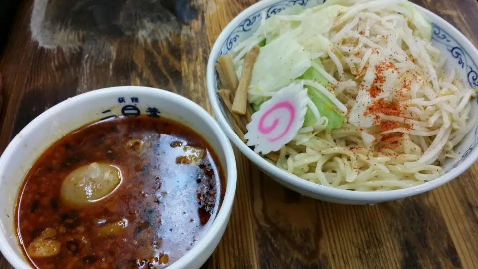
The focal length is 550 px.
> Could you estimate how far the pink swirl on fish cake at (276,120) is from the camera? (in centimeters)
31.2 cm.
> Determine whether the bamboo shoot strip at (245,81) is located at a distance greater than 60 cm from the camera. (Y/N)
N.
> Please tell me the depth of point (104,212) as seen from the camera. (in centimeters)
26.8 cm.
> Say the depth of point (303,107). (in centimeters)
30.9 cm.
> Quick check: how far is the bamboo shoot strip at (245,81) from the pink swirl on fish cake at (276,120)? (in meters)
0.036 m.
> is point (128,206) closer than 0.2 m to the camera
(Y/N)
N.
